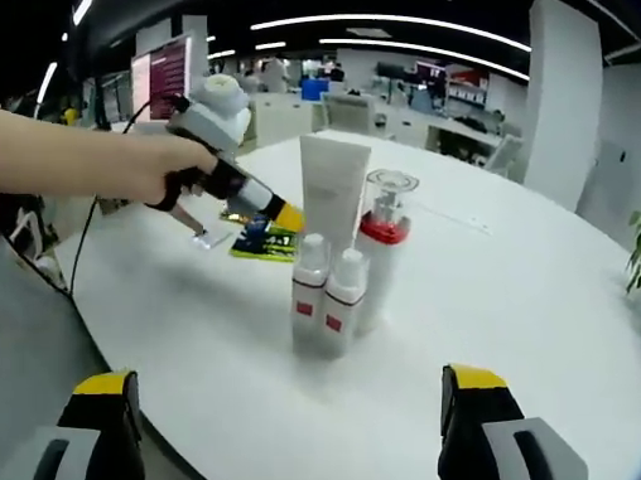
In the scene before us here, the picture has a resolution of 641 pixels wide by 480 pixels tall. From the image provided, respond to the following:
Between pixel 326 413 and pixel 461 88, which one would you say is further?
pixel 461 88

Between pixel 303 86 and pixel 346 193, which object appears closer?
pixel 346 193

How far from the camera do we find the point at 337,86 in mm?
2782

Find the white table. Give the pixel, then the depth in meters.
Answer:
[496, 330], 0.282 meters

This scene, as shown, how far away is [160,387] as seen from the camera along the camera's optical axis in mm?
196

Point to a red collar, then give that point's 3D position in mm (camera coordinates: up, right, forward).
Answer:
(386, 229), at (8, 53, 211)

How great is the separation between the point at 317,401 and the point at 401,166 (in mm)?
743

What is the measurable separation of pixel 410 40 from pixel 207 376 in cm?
594.7

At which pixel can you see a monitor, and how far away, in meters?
(164, 76), 0.490 meters

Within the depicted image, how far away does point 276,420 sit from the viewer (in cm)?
19.1

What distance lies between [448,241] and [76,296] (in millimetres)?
627

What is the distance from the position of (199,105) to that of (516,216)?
76.3cm

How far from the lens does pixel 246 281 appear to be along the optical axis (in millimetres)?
335

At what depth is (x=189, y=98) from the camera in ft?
0.728

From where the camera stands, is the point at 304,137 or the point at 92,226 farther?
the point at 92,226

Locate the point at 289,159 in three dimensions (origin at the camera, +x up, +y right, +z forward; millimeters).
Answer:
(242, -88, 772)

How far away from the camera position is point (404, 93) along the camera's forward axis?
4.602 meters

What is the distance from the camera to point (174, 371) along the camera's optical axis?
21.5cm

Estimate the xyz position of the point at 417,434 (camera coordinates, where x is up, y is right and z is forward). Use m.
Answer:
(-0.170, 0.093, 0.182)

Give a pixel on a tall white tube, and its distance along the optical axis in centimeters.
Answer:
[331,192], 22.4 centimeters

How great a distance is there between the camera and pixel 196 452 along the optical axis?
0.495ft
